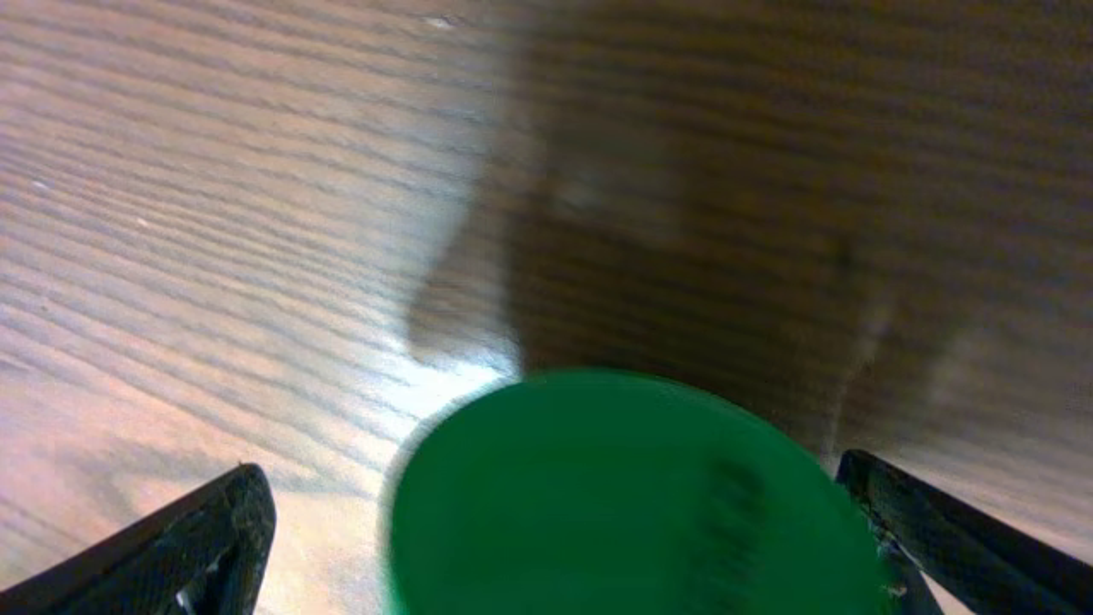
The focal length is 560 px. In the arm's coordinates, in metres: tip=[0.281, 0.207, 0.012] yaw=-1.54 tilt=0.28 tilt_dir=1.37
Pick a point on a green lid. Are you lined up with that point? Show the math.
Green lid: pixel (605, 496)
Going straight down, the gripper lands at: (571, 435)
Gap right in the image ≈ 0.013 m
Gap up in the image ≈ 0.016 m (measured in the arm's xy plane; from this camera angle, the point appears below the landing spot)
Image right, in the arm's axes = (cos(yaw), sin(yaw)) = (cos(-1.54), sin(-1.54)) = (0.031, -1.000)
Image up, in the arm's axes = (-sin(yaw), cos(yaw)) = (1.000, 0.031)
Move = gap right · image right + gap up · image up = 0.013 · (0.031, -1.000) + 0.016 · (1.000, 0.031) = (0.016, -0.013) m
Goal = tip + move = (0.281, 0.207) + (0.016, -0.013) = (0.297, 0.194) m
Distance to move = √(0.016² + (-0.013)²) = 0.021 m
Lined up (within 0.02 m)? 0.021 ≥ 0.02, so no
